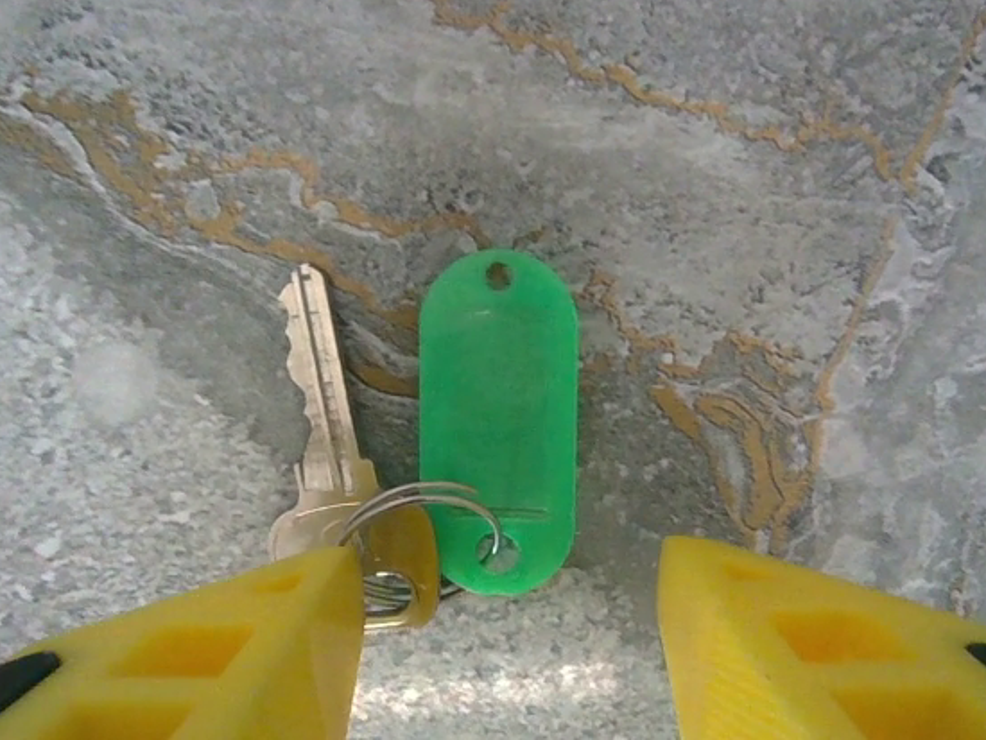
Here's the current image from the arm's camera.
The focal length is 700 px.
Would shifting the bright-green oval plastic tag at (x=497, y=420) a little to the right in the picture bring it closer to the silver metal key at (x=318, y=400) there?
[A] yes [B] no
[B] no
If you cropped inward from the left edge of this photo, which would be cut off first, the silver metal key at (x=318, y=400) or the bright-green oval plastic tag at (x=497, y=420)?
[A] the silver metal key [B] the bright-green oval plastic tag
[A] the silver metal key
